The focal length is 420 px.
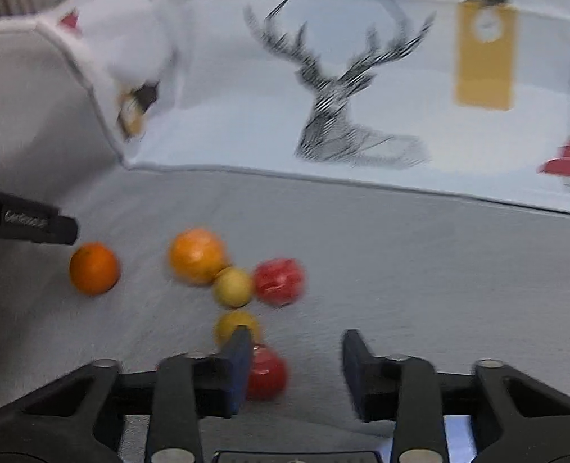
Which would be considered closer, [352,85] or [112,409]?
[112,409]

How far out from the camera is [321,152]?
39.3 centimetres

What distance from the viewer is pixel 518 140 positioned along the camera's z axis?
0.36 meters

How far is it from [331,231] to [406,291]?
7.7 cm

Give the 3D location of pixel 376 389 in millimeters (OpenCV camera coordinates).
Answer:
(22, 37, 93)

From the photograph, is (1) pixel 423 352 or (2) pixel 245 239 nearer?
(1) pixel 423 352

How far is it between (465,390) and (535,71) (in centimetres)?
39.3

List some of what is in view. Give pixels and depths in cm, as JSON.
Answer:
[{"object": "white deer-print cloth", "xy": [414, 86], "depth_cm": 39.6}, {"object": "small glossy red round fruit", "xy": [266, 372], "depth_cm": 21.6}, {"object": "grey woven fabric sofa seat", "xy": [470, 267], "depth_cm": 27.5}]

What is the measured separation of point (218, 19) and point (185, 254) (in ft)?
0.93

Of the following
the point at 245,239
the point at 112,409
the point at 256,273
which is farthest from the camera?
the point at 245,239

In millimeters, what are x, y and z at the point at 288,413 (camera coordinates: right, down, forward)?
(2, 101, 218)

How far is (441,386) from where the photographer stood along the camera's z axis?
0.09 metres

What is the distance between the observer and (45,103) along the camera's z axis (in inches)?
12.09

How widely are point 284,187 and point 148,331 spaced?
0.17 metres

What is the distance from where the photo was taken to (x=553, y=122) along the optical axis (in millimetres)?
353

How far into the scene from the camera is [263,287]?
264 millimetres

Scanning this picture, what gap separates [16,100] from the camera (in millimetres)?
284

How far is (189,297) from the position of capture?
283 millimetres
